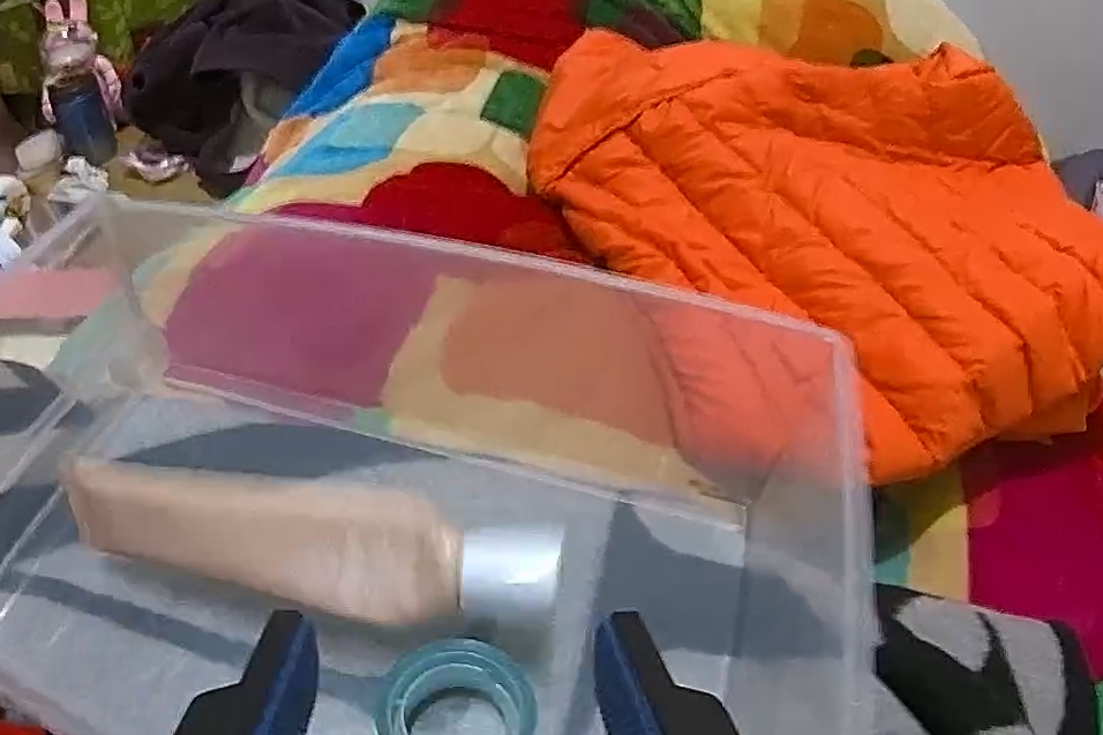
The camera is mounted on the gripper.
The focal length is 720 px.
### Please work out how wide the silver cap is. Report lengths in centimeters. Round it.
About 3 cm, judging by the image.

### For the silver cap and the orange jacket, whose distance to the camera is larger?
the orange jacket

